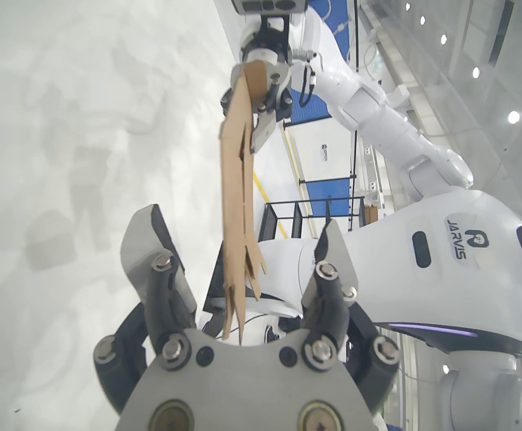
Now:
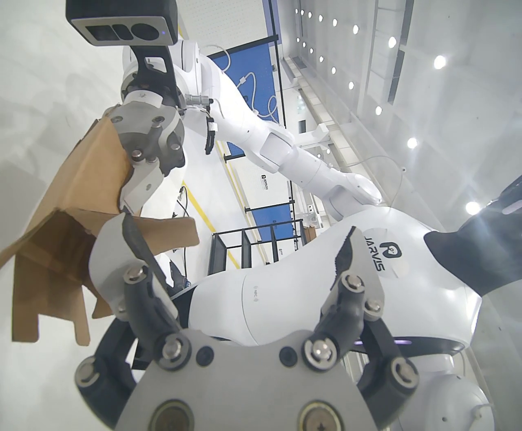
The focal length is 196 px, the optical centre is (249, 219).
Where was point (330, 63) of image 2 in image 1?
[418, 12]
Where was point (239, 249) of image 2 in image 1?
[290, 220]
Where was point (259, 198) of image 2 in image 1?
[316, 171]
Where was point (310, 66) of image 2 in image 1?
[393, 15]
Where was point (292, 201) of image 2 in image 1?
[353, 176]
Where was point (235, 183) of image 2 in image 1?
[291, 153]
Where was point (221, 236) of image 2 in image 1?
[273, 206]
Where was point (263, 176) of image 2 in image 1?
[324, 146]
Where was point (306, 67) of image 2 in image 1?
[387, 16]
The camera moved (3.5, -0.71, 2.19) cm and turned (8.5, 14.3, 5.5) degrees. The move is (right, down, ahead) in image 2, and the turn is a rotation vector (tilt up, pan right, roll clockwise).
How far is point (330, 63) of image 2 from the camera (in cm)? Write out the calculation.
Match in image 1: (418, 12)
Lens distortion: too large to triangulate
Estimated depth ≈ 504.0 cm
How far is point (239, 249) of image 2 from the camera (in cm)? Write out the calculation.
Match in image 1: (290, 220)
Lens distortion: small
Corrected for the turn = (290, 220) rotated by (-8.5, -14.3, -5.5) degrees = (242, 248)
Disparity in x = 242 - 239 = 3 px, too small to triangulate
Estimated depth ≈ 311.2 cm
